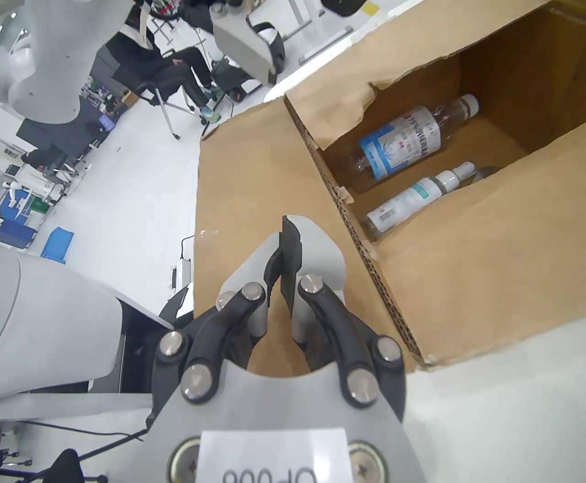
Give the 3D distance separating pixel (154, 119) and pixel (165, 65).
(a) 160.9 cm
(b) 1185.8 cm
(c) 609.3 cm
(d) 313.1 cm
a
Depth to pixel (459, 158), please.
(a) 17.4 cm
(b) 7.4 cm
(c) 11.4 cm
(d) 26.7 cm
d
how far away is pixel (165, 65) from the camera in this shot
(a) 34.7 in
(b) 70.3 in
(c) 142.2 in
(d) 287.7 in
b
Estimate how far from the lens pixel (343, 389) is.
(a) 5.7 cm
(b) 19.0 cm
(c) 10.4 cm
a
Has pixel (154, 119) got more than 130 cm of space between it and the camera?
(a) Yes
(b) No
a
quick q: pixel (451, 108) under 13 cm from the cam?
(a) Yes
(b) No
b
